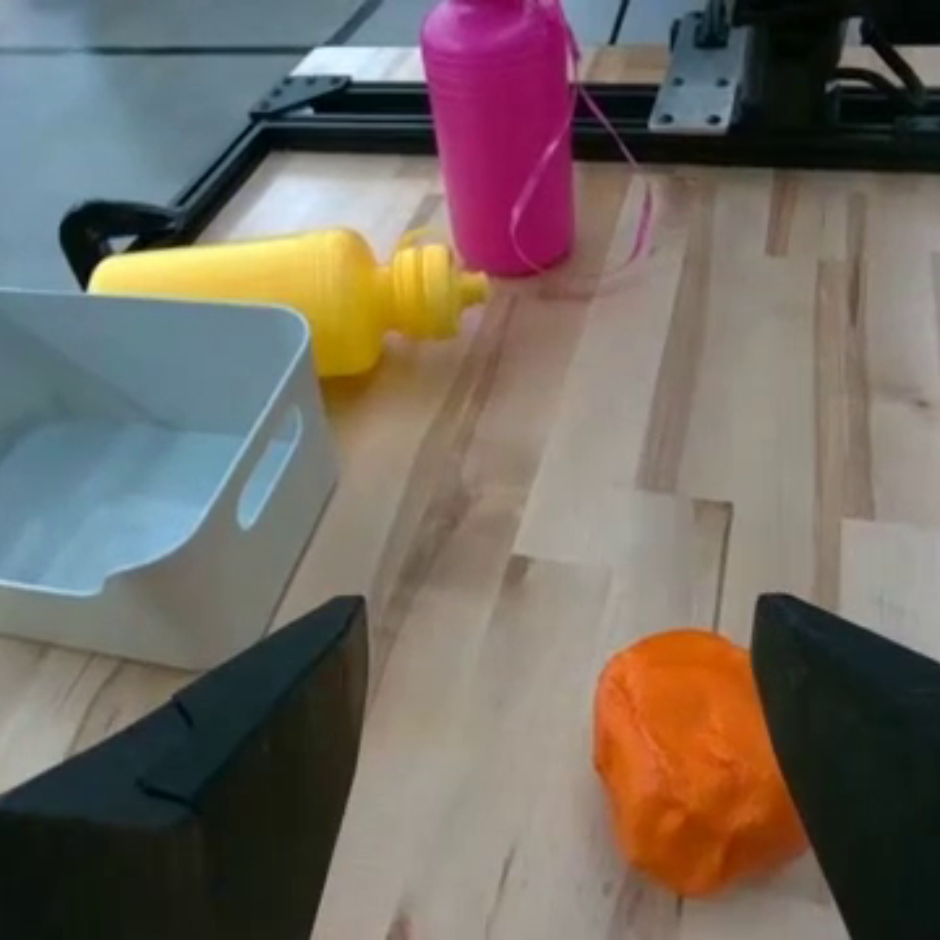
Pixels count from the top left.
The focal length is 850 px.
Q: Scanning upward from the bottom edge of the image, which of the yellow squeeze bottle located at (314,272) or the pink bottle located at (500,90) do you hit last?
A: the pink bottle
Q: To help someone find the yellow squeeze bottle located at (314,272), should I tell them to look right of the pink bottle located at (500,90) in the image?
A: no
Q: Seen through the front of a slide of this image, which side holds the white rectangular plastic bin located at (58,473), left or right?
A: left
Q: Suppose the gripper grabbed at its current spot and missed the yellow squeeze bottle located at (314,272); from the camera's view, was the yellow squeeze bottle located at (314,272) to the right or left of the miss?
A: left
